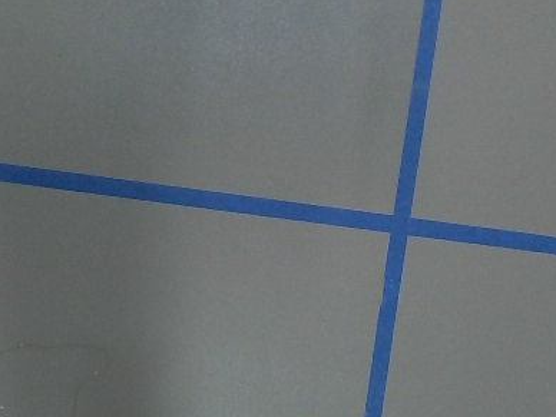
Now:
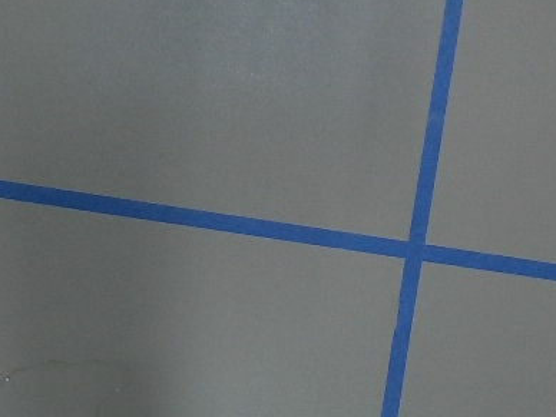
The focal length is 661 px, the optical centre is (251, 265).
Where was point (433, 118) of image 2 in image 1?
[418, 87]
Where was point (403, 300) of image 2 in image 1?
[389, 276]
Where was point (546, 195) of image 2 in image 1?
[536, 165]
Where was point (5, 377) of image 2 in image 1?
out of view
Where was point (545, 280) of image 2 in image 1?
[535, 253]
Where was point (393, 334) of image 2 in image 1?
[379, 311]
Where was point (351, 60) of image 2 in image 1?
[332, 28]
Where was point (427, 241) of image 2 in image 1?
[413, 215]
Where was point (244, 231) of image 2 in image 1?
[224, 208]
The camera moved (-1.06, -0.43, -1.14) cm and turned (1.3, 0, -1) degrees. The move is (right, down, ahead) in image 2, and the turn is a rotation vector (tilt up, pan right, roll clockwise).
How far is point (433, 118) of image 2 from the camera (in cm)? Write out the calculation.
In image 1: (418, 87)
Lens distortion: small
Without the rotation = (418, 87) rotated by (-1.3, 0, 1) degrees = (420, 106)
Disparity in x = 420 − 433 = -13 px
Pixels from centre = 420 − 251 = 169 px
Depth = (focal length × move right − pixels from centre × move ahead) / disparity = (661 × (-1.06) − 169 × (-1.14)) / (-13) = (-700.66 − (-192.66)) / (-13) = -508 / (-13) = 39.1 cm
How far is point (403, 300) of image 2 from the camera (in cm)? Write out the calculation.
In image 1: (389, 276)
Lens distortion: small
Without the rotation = (389, 276) rotated by (-1.3, 0, 1) degrees = (389, 293)
Disparity in x = 389 − 403 = -14 px
Pixels from centre = 389 − 251 = 138 px
Depth = (focal length × move right − pixels from centre × move ahead) / disparity = (661 × (-1.06) − 138 × (-1.14)) / (-14) = (-700.66 − (-157.32)) / (-14) = -543.34 / (-14) = 38.8 cm
